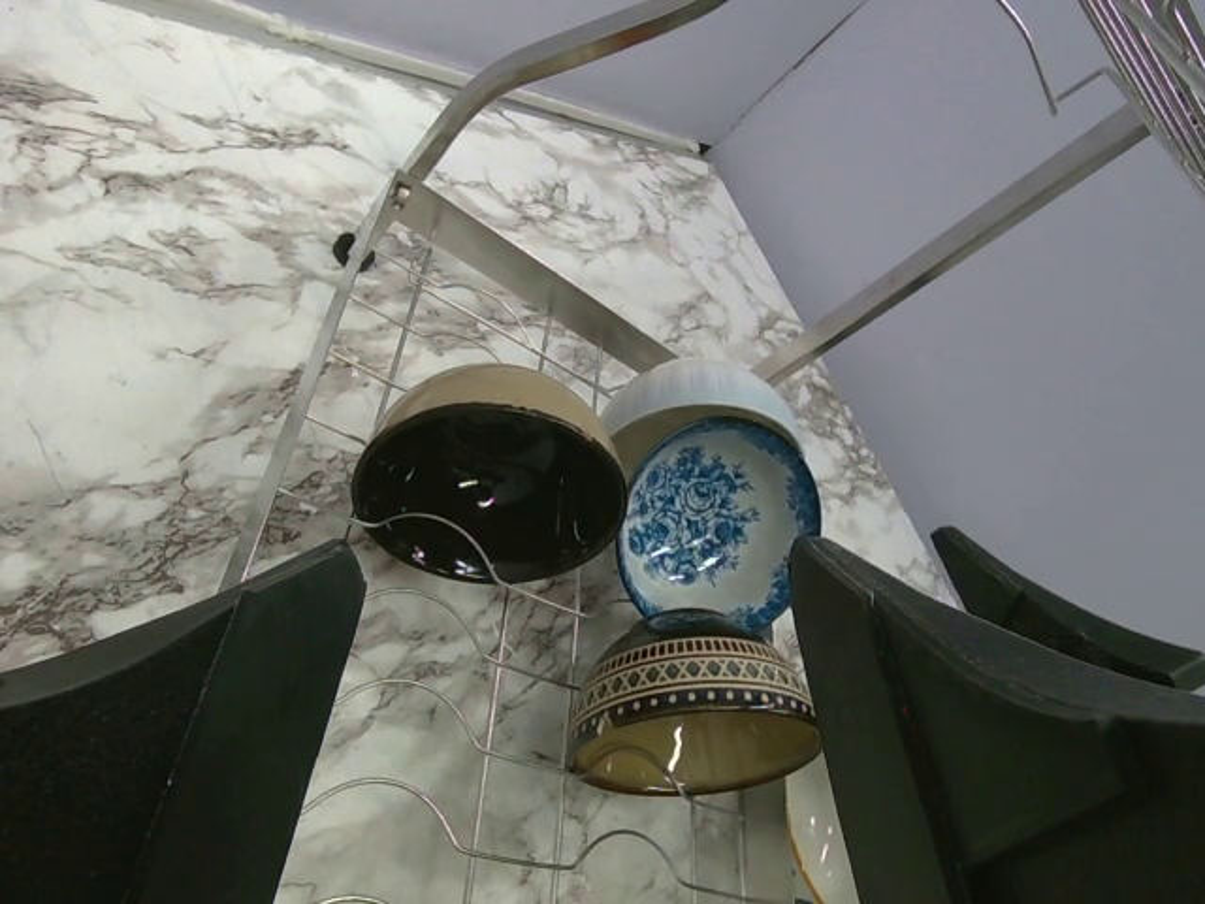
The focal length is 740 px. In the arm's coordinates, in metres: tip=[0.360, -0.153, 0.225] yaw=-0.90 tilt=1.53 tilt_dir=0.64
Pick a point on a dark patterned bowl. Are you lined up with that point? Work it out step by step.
Dark patterned bowl: pixel (688, 697)
Going straight down, the gripper lands at: (236, 768)
Offset right in the image ≈ 0.129 m
Offset up in the image ≈ 0.024 m
Image right, in the arm's axes = (cos(yaw), sin(yaw)) = (cos(-0.90), sin(-0.90)) = (0.622, -0.783)
Image up, in the arm's axes = (-sin(yaw), cos(yaw)) = (0.783, 0.622)
Move = offset right · image right + offset up · image up = 0.129 · (0.622, -0.783) + 0.024 · (0.783, 0.622) = (0.099, -0.086) m
Target = tip + move = (0.360, -0.153) + (0.099, -0.086) = (0.459, -0.239) m
Length of the move = √(0.099² + (-0.086)²) = 0.131 m
Lined up (within 0.02 m)? 0.131 ≥ 0.02, so no
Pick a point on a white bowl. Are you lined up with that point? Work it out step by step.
White bowl: pixel (684, 390)
Going straight down, the gripper lands at: (236, 768)
Offset right in the image ≈ 0.123 m
Offset up in the image ≈ 0.171 m
Image right, in the arm's axes = (cos(yaw), sin(yaw)) = (cos(-0.90), sin(-0.90)) = (0.622, -0.783)
Image up, in the arm's axes = (-sin(yaw), cos(yaw)) = (0.783, 0.622)
Move = offset right · image right + offset up · image up = 0.123 · (0.622, -0.783) + 0.171 · (0.783, 0.622) = (0.210, 0.010) m
Target = tip + move = (0.360, -0.153) + (0.210, 0.010) = (0.570, -0.143) m
Length of the move = √(0.210² + 0.010²) = 0.210 m
Lined up (within 0.02 m)? 0.210 ≥ 0.02, so no
